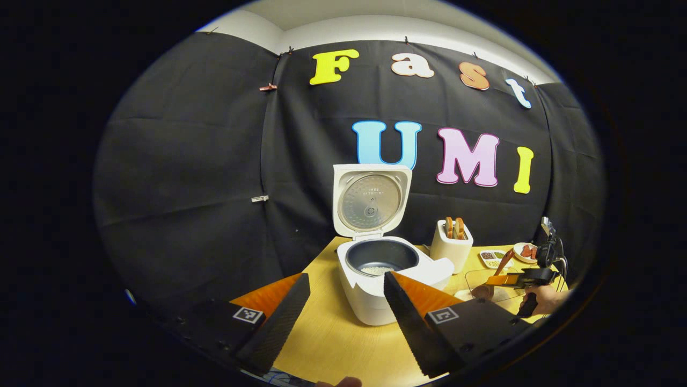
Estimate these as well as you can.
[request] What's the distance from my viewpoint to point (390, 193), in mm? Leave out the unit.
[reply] 516
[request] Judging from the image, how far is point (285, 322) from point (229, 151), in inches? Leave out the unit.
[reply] 32.5
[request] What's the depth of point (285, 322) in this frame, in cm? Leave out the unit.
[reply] 7.4
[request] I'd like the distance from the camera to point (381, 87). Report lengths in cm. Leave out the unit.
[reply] 68.6
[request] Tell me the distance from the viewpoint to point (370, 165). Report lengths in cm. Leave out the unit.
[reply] 45.8
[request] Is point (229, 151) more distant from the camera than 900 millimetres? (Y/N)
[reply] N.
